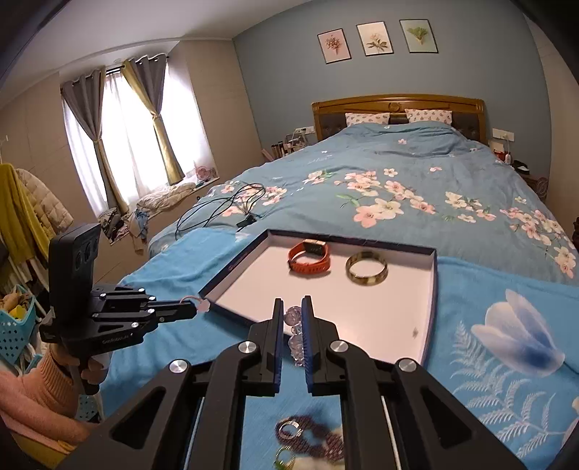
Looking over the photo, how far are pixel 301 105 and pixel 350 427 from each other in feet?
9.018

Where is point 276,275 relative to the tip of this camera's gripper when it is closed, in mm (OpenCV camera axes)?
(-24, 3, 218)

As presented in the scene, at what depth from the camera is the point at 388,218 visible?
51.5 centimetres

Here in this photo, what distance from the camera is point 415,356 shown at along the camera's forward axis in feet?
0.599

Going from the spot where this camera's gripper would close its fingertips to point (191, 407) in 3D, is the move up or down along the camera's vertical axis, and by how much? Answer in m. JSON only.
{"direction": "down", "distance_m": 0.018}

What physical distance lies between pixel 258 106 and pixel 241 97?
0.254 m

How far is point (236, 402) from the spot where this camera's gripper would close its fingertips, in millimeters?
79

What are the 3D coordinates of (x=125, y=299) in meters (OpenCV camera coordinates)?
(-0.179, 0.053, 0.188)

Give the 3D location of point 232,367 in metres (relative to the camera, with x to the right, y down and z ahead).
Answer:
(-0.020, 0.040, 0.066)

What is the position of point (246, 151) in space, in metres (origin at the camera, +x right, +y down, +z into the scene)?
(-0.578, -1.296, 2.674)

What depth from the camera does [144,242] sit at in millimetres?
1822

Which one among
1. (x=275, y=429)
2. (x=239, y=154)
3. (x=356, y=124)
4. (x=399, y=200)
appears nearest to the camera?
(x=275, y=429)

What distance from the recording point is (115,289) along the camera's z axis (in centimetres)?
19.9

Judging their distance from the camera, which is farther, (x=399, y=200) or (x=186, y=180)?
(x=186, y=180)

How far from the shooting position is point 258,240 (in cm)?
40.2

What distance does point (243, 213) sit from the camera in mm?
878

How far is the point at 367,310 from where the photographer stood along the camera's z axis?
25.2 centimetres

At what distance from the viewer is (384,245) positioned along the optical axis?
0.308m

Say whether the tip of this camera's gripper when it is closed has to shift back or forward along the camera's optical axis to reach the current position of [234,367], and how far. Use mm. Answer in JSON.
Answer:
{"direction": "back", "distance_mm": 63}

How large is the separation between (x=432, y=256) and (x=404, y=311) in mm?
98

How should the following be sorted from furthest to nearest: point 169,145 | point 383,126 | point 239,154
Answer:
point 239,154 → point 169,145 → point 383,126

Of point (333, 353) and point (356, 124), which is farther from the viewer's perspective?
point (356, 124)

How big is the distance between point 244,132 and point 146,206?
5.094ft

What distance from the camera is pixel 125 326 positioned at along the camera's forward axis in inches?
5.62

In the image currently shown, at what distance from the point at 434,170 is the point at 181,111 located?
2688mm

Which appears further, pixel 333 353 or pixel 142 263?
pixel 142 263

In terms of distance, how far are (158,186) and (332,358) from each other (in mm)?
2762
